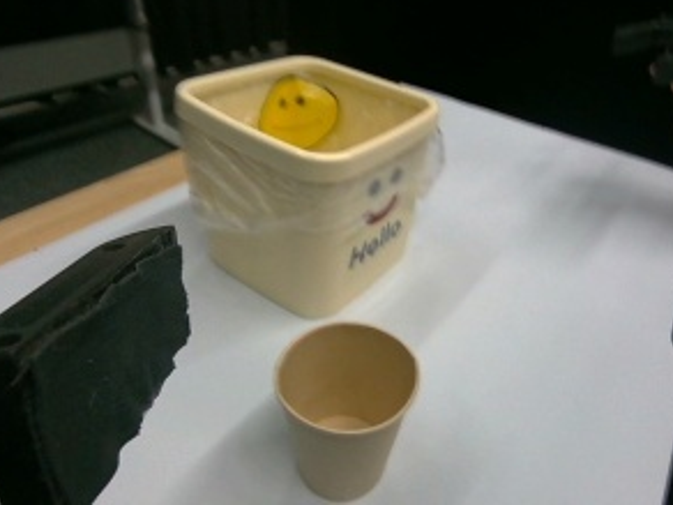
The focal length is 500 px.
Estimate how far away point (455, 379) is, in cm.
36.3
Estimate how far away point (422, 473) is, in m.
0.30
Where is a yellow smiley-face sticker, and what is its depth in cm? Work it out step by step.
Position in the image: (298, 111)
Opposite edges: (268, 98), (332, 126)
Apparent size = √((332 - 268)² + (126 - 98)²) = 70 px
Real size ≈ 6.3 cm
Depth = focal length × real size / apparent size = 500 × 6.3 / 70 = 45.0 cm
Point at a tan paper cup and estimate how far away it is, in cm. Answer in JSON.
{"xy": [346, 377], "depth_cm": 30.6}
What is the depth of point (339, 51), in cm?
135.4
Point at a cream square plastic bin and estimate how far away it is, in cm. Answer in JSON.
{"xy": [305, 210], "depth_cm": 33.2}
